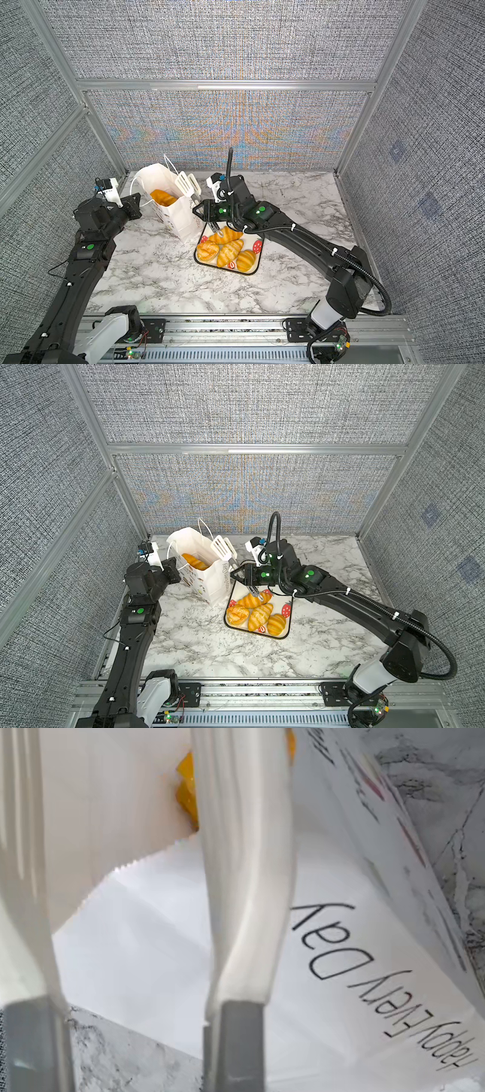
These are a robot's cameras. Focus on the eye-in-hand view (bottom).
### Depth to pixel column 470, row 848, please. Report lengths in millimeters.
387 mm.

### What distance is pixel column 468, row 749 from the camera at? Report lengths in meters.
0.421 m.

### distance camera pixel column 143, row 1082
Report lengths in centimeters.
46.1 cm.

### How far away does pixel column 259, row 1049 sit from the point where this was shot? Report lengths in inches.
2.9 in.

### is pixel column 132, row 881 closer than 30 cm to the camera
Yes.

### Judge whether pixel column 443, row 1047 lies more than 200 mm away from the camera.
Yes.

